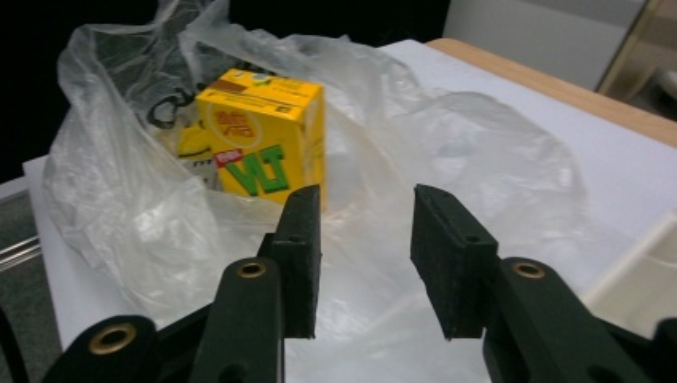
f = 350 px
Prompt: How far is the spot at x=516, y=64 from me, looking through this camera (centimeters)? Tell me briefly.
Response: 49.7cm, roughly.

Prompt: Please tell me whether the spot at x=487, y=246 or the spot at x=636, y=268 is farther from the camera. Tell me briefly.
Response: Looks like the spot at x=636, y=268.

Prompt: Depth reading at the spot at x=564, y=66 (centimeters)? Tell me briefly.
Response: Its depth is about 126.7cm.

